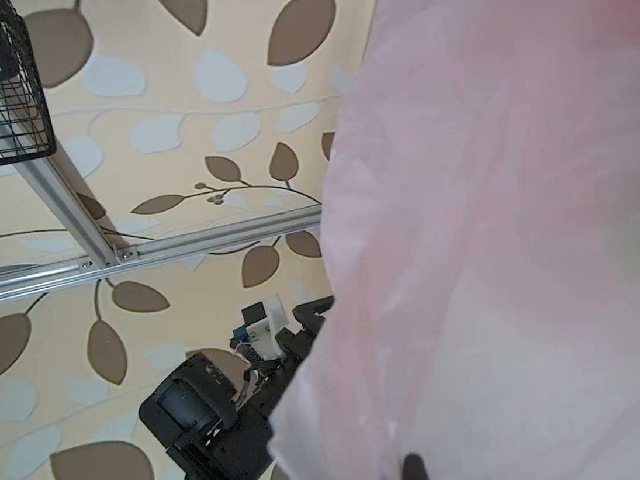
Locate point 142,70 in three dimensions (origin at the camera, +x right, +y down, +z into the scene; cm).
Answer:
(-19.9, -18.5, 51.6)

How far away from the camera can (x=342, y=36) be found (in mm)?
539

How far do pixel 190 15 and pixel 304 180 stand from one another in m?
0.37

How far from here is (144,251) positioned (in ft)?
2.71

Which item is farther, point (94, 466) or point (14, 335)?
point (14, 335)

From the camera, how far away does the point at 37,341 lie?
2.529 feet

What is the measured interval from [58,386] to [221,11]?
62.3 cm

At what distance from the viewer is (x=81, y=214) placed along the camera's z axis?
2.186ft

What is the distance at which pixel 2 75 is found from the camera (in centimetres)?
32.5

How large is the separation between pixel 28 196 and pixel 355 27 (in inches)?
19.77

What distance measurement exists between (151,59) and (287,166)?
28.6 centimetres

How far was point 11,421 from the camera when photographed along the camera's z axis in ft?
2.35

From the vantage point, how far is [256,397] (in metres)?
0.40

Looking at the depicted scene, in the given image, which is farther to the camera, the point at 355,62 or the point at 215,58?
the point at 355,62

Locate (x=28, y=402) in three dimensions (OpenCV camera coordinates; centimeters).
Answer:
(-45.1, 24.5, 72.9)

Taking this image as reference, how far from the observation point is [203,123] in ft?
2.00

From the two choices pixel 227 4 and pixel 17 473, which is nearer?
pixel 227 4

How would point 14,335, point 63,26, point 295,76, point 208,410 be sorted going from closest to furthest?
point 208,410, point 63,26, point 295,76, point 14,335

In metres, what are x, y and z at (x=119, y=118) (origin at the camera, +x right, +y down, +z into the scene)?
(-0.245, -0.144, 0.567)

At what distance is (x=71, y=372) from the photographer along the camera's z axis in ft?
2.47

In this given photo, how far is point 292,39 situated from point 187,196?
1.099ft

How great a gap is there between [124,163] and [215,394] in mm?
383

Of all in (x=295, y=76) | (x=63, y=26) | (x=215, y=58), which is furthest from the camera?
(x=295, y=76)
